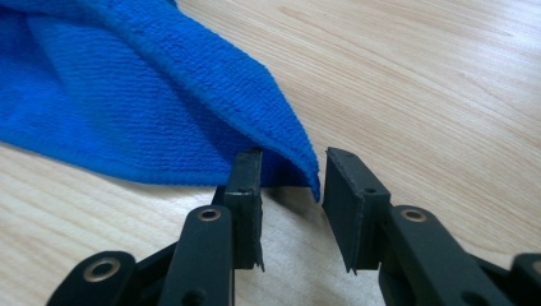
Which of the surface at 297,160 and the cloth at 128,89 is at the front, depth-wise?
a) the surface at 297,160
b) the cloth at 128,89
a
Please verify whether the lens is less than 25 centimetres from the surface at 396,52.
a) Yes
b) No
a
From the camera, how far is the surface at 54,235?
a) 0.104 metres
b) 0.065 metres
a
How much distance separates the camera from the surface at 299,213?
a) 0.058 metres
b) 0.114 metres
b
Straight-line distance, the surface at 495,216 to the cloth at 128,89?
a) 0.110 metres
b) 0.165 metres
b
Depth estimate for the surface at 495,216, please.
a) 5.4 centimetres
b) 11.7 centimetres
b
